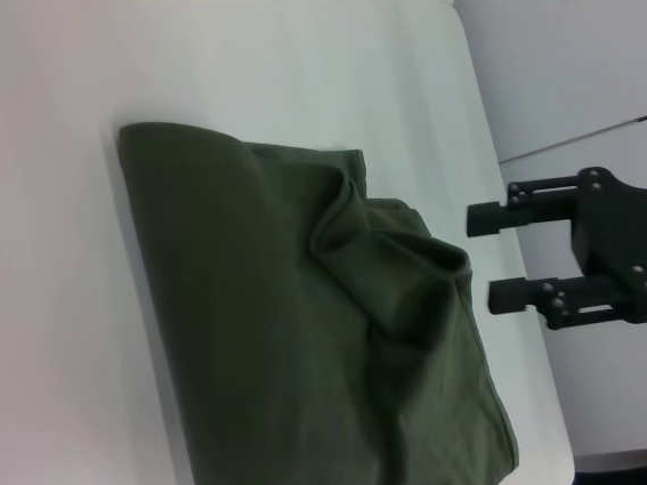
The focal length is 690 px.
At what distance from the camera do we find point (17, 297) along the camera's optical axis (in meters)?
0.243

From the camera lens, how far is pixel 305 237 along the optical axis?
40.8 centimetres

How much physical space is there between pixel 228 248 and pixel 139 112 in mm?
74

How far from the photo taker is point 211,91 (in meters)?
0.375

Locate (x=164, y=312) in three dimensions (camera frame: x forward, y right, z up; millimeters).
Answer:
(298, -68, -30)

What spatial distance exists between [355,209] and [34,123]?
0.725 ft

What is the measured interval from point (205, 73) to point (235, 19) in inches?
2.25

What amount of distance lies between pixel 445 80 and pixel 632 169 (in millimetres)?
249

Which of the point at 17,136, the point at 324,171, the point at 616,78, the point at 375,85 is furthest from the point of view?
the point at 616,78

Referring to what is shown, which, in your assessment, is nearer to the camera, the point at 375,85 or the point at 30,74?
the point at 30,74

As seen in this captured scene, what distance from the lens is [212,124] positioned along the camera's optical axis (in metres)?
0.367

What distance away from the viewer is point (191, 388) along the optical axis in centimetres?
29.8

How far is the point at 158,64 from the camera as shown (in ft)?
1.124

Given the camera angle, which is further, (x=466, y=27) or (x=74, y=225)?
(x=466, y=27)

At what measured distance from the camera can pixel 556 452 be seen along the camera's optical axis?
77.3cm

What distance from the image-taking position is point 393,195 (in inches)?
21.86

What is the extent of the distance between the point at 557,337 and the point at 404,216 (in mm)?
456

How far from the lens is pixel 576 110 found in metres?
0.834

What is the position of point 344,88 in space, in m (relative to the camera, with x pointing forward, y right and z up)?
(0.523, 0.015, 0.115)

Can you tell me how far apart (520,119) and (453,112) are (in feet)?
0.508

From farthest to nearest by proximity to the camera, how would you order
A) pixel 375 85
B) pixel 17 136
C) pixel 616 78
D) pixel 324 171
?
1. pixel 616 78
2. pixel 375 85
3. pixel 324 171
4. pixel 17 136

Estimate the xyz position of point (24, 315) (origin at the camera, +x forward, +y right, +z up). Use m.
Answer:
(0.244, -0.104, -0.025)

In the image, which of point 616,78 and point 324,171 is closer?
point 324,171
